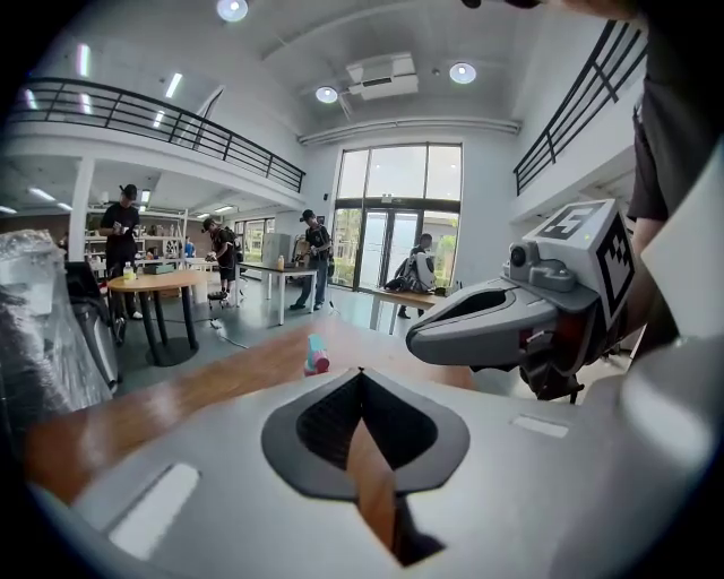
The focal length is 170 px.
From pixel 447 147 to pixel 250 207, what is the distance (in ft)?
20.215

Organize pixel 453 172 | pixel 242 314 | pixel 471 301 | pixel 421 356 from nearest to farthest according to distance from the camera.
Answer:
pixel 421 356
pixel 471 301
pixel 242 314
pixel 453 172

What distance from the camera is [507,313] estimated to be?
0.085 metres

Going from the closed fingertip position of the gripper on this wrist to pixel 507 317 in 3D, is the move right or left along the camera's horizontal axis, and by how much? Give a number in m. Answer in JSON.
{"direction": "right", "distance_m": 0.077}

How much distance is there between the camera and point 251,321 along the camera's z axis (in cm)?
212.6

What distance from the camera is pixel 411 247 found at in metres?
4.139

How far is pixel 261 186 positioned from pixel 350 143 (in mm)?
2745

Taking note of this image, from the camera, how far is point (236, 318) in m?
2.109

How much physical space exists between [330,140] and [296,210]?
2359 mm

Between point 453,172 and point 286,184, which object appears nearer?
point 453,172

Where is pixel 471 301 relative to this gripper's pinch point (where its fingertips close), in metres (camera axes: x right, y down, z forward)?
(0.090, -0.038, 0.027)

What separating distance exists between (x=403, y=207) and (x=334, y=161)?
2.492 metres

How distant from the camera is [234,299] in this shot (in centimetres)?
277.6

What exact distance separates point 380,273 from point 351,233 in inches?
55.68

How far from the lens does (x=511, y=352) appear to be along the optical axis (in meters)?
0.075

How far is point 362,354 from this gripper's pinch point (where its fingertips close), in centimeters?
41.4

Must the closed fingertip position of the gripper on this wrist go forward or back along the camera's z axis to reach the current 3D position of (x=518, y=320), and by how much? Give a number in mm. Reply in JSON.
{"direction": "back", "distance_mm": 36}

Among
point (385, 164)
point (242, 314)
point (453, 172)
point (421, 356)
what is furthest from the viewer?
point (385, 164)

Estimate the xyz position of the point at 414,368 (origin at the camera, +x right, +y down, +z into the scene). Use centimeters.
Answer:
(15.0, 23.8, 44.5)

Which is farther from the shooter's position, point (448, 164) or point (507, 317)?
point (448, 164)

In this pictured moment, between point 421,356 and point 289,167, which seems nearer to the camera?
point 421,356

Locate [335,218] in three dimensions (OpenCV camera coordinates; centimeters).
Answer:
(-77.2, -194.9, 484.9)

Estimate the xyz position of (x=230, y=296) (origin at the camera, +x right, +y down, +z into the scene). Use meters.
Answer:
(-2.459, 0.234, 2.745)

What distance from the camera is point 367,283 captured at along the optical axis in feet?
15.538

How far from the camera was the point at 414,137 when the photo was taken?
346.6 centimetres

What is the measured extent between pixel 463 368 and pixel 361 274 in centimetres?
436.5

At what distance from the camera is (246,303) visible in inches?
109.56
